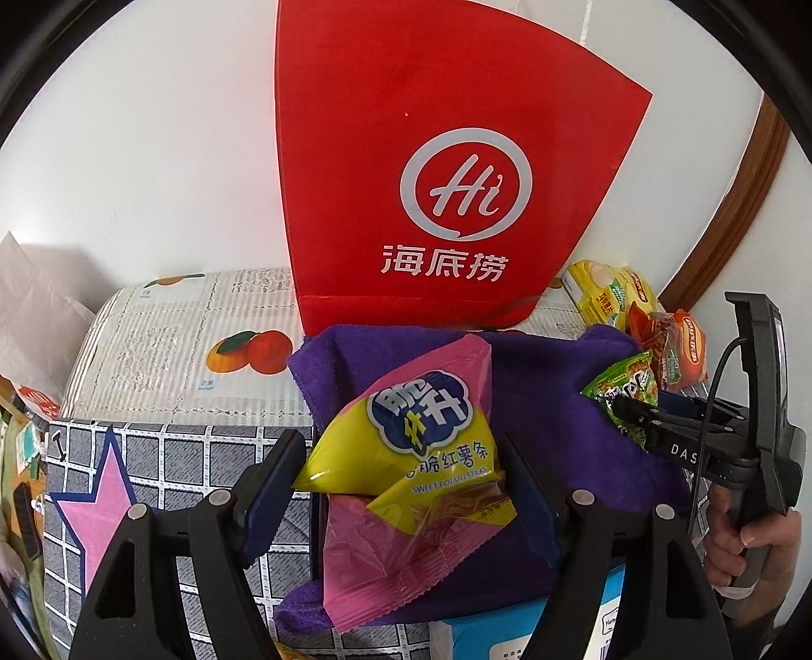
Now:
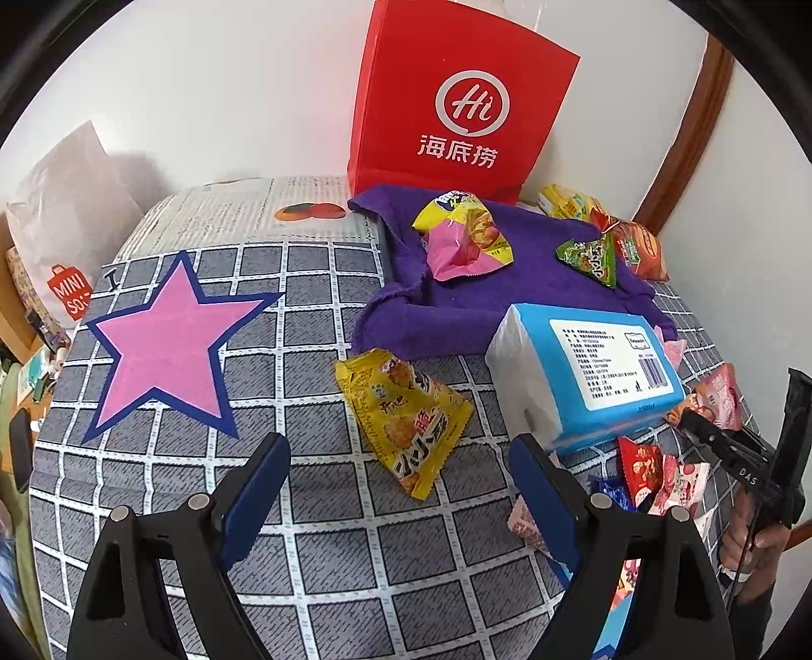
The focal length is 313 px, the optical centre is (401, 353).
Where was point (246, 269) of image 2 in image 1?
[170, 473]
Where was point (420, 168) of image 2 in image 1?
[390, 287]
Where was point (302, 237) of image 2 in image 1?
[231, 414]
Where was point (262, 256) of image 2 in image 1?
[183, 456]
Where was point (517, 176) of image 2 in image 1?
[538, 283]
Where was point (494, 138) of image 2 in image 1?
[503, 239]
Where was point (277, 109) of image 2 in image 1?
[203, 190]
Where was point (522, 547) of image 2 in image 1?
out of view
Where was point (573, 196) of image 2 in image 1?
[611, 283]
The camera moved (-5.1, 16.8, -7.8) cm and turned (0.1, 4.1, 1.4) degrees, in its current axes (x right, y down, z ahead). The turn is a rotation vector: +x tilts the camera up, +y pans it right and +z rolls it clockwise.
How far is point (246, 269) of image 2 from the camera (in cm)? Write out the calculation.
In image 1: (170, 473)
Lens distortion: too large to triangulate
Depth by eye: about 24.0 cm
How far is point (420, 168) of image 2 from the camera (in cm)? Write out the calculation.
In image 1: (390, 287)
Lens distortion: too large to triangulate
Depth by eye: about 32.0 cm
